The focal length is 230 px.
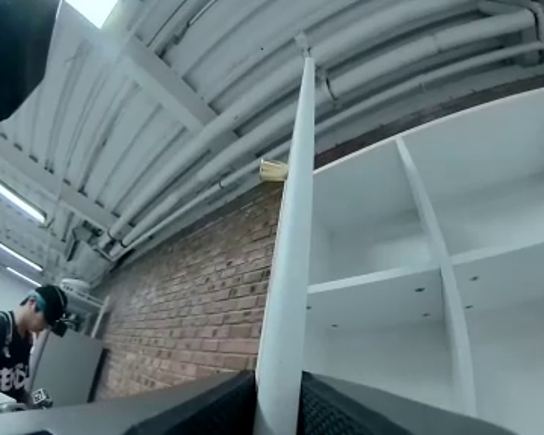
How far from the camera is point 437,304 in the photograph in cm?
32.8

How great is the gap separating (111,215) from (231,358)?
2588 mm

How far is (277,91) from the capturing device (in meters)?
1.007

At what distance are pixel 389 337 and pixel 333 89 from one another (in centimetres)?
98.6

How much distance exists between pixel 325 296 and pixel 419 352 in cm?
25.4

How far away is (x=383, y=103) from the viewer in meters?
0.994

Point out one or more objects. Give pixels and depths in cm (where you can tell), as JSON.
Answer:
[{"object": "person", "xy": [20, 333]}, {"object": "ceiling", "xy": [399, 2]}, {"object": "thin white slab", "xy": [286, 304], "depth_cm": 10.3}, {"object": "cabinet", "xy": [519, 259]}]

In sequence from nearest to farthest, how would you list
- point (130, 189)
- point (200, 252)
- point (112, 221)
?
point (200, 252) < point (130, 189) < point (112, 221)

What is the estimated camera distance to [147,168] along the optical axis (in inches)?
76.22

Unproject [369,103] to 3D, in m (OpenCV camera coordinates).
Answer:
(0.443, -0.541, 0.986)

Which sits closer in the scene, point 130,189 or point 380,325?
point 380,325

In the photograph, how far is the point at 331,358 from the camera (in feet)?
1.539

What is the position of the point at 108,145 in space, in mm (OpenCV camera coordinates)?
(-1437, -681, 1786)

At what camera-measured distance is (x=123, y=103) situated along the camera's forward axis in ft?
4.893

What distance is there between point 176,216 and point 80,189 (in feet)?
5.164

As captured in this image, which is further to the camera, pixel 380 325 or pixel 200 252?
pixel 200 252

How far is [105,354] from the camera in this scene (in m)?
1.570

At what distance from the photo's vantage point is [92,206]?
2.345 metres
